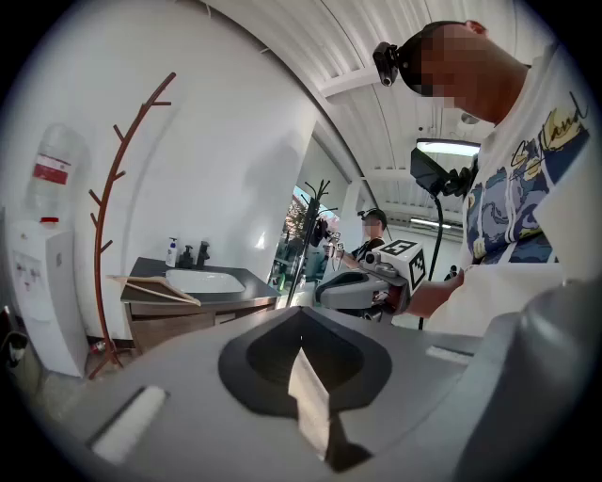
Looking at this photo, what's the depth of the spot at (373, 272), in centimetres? Approx. 21.9 cm
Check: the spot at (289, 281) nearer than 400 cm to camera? Yep
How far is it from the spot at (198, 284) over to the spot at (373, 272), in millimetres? Approx. 811 mm
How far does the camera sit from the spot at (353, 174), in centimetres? Approx. 243.0 cm
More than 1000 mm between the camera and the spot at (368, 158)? Yep
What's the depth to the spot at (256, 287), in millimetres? Approx. 897 mm
